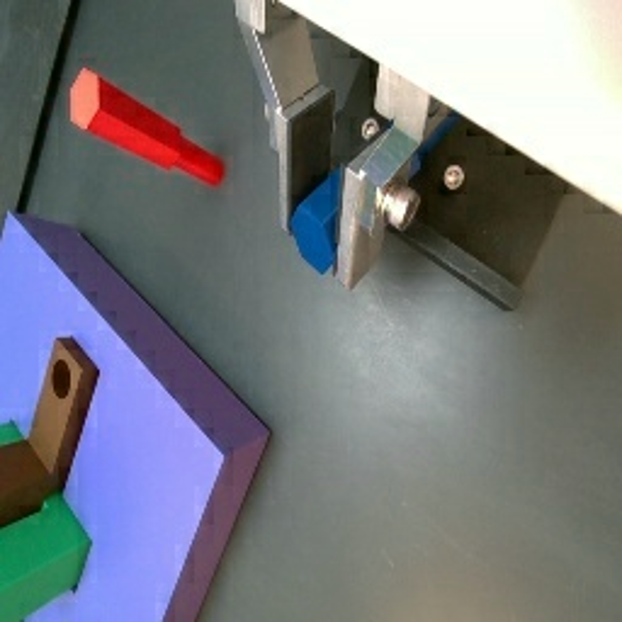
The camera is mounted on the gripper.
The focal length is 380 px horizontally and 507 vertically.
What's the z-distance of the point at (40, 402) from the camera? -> 24.9 cm
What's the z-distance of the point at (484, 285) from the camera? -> 15.5 cm
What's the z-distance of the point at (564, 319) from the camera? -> 18.4 cm
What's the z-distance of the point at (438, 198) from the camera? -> 20.2 cm
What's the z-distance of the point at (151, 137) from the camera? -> 20.4 cm
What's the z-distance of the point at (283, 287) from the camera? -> 24.8 cm
